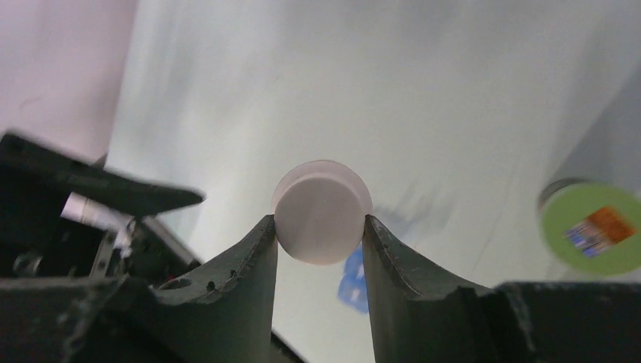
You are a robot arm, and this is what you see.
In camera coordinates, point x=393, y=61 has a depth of 13.2 in.
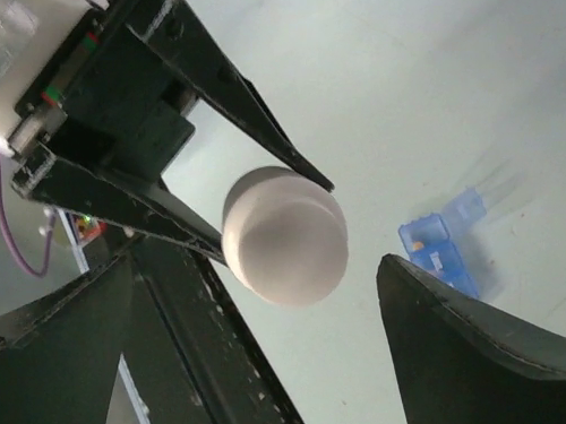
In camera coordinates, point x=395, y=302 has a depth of 5.4 in.
